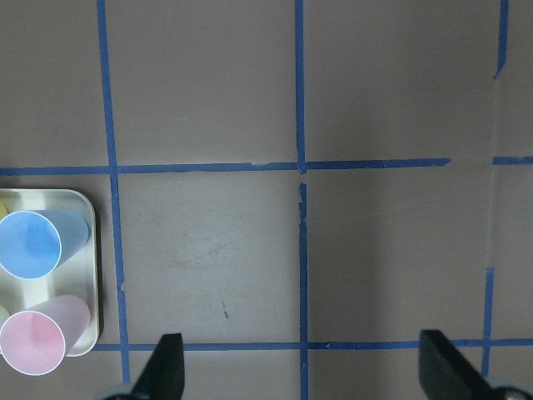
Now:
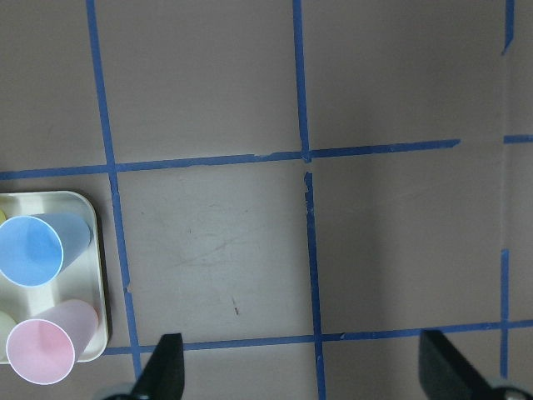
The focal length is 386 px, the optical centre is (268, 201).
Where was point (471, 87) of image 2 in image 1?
[464, 109]
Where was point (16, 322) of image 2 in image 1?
[9, 313]
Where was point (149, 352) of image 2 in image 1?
[138, 350]
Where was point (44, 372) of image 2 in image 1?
[35, 363]
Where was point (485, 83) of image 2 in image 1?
[477, 107]
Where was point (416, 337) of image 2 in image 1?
[401, 348]
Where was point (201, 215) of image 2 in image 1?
[196, 219]
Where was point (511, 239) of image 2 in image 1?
[497, 258]
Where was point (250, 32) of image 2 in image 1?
[253, 46]
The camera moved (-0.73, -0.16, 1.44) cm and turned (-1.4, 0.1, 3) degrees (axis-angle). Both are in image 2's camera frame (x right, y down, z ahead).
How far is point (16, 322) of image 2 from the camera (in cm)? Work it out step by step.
Match in image 1: (9, 313)
Lens distortion: small
Without the rotation = (9, 313) rotated by (1.4, -0.1, -3) degrees = (16, 316)
Parallax in y = 316 - 322 = -6 px, too small to triangulate
Depth: about 49.9 cm
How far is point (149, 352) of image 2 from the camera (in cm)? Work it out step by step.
Match in image 1: (138, 350)
Lens distortion: small
Without the rotation = (138, 350) rotated by (1.4, -0.1, -3) degrees = (146, 346)
Parallax in y = 346 - 352 = -6 px, too small to triangulate
Depth: about 50.3 cm
